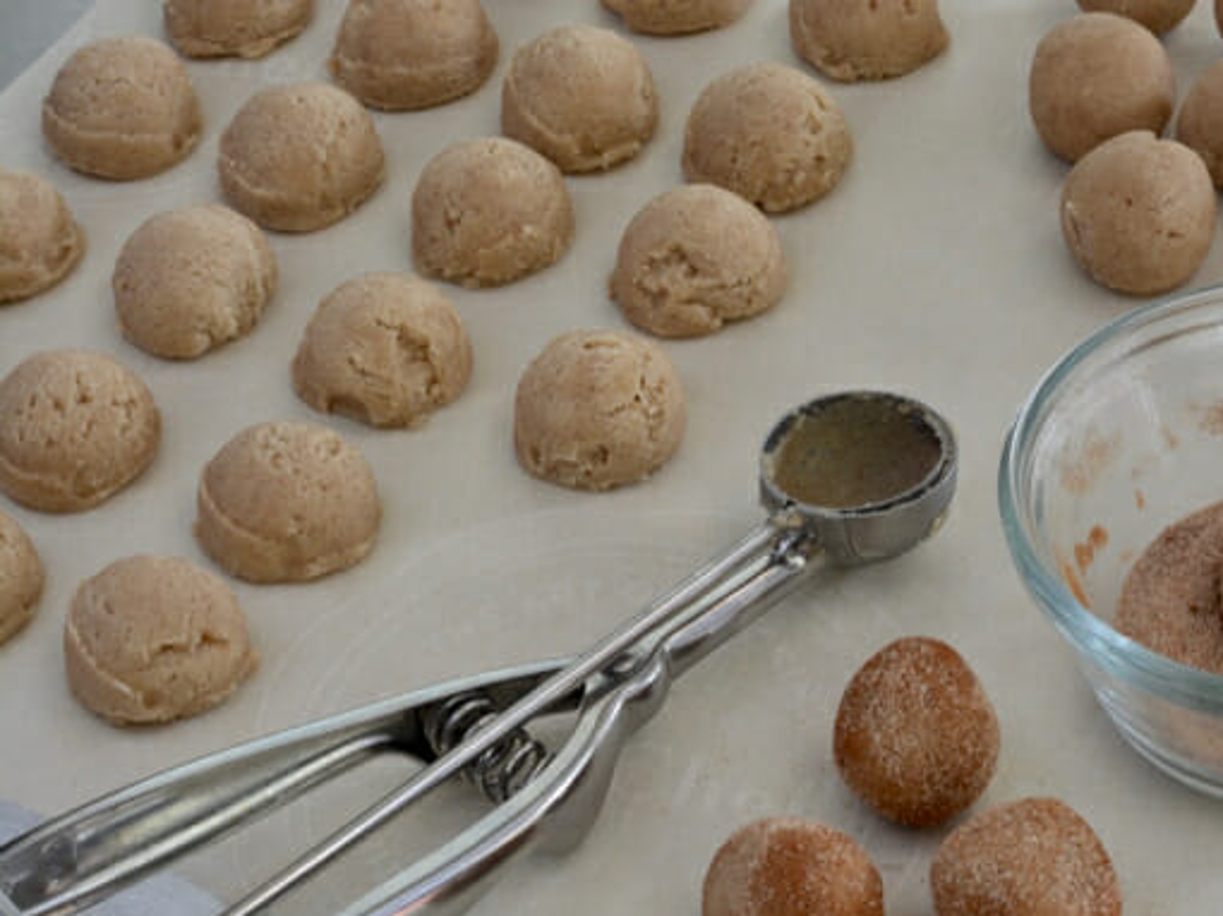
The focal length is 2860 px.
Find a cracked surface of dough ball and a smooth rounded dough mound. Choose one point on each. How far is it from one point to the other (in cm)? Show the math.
Cracked surface of dough ball: pixel (286, 504), depth: about 60.7 cm
Smooth rounded dough mound: pixel (154, 641), depth: about 58.1 cm
Gap across the image: about 3.6 cm
Depth gap = 60.7 - 58.1 = 2.6 cm
Straight-line distance = sqrt(gap across the image^2 + depth gap^2) = sqrt(3.6^2 + 2.6^2) = 4.4 cm
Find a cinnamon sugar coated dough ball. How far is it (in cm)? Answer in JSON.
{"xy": [1025, 890], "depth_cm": 51.0}
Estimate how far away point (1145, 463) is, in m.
0.593
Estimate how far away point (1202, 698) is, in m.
0.517
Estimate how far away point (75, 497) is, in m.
0.634
